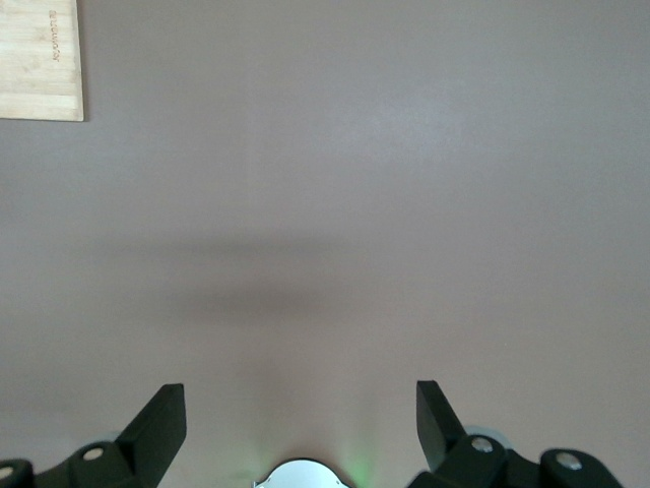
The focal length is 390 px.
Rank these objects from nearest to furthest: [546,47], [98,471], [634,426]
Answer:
1. [98,471]
2. [546,47]
3. [634,426]

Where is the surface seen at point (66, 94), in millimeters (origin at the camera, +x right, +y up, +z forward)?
(-409, 237, 610)

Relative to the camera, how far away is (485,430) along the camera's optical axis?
2.238 feet

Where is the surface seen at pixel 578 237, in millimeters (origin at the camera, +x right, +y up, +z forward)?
(396, 13, 615)

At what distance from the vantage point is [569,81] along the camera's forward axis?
0.574 metres

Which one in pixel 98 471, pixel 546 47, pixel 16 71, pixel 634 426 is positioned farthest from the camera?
pixel 634 426

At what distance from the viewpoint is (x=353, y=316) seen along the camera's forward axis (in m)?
0.658

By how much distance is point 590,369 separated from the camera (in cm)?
65.4

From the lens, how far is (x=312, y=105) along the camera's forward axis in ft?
1.961

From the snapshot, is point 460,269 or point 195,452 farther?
point 195,452

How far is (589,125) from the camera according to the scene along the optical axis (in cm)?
58.4

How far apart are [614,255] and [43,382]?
1.006 meters

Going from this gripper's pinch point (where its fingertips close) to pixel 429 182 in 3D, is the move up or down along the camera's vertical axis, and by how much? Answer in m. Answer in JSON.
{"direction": "up", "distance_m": 0.158}

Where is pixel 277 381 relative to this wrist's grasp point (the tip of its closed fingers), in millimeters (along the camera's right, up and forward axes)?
(-76, -178, 523)

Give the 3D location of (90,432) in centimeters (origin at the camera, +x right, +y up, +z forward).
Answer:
(-44.1, -34.8, 72.4)

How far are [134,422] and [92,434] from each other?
77.2cm

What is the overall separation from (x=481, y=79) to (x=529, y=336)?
0.416 m

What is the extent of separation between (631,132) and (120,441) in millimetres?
732

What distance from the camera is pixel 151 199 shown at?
0.637 meters

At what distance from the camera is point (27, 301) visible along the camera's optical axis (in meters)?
0.680

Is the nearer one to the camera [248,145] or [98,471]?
[98,471]

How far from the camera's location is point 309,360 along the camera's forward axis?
0.676 m

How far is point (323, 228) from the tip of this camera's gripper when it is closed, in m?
0.477

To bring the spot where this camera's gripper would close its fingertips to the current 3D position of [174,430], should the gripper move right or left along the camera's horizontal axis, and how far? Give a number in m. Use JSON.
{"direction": "left", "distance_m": 0.044}

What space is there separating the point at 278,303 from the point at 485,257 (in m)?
0.346

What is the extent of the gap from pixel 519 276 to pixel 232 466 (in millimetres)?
612

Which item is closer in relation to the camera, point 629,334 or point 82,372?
point 629,334
